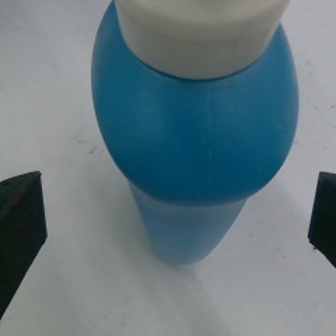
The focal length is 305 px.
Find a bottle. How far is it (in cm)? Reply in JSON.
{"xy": [195, 132], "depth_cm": 6.3}
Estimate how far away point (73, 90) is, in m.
0.272
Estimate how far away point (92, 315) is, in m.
0.203
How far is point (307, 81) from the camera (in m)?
0.263
